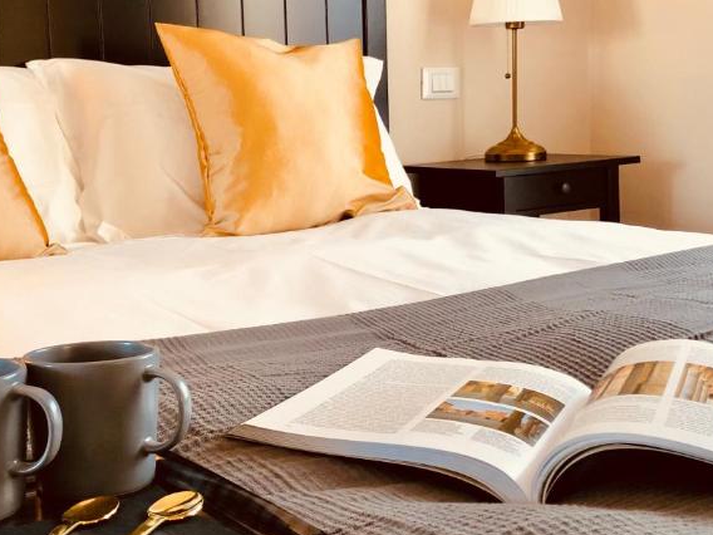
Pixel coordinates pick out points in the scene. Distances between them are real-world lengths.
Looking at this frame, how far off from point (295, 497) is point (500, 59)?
9.18 ft

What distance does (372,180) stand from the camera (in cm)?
221

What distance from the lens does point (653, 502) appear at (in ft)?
2.40

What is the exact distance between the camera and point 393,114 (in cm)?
311

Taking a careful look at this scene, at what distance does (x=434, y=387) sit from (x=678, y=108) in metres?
2.67

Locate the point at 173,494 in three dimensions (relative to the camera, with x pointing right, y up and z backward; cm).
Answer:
(-11, -14, -66)

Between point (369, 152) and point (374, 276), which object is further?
point (369, 152)

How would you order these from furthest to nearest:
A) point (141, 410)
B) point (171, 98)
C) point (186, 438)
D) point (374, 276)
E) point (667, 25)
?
point (667, 25), point (171, 98), point (374, 276), point (186, 438), point (141, 410)

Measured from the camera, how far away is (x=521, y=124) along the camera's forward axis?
3428mm

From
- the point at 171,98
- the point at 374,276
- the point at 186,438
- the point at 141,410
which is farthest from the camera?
the point at 171,98

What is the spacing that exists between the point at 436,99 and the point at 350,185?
1.13m

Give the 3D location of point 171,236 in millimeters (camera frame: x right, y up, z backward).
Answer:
(-349, 58, -2009)

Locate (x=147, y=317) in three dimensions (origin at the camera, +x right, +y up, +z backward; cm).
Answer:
(-25, -6, -129)

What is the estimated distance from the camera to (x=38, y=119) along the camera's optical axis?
2.04m

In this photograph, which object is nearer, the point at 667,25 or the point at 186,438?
the point at 186,438

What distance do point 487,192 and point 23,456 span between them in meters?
2.26

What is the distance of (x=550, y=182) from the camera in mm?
2933

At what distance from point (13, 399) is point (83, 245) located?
1335mm

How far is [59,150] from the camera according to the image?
2.05 m

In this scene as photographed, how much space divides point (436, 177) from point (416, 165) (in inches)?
6.2

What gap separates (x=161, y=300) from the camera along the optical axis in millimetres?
1373

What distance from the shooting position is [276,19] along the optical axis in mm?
2714

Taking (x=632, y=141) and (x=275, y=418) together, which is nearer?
(x=275, y=418)
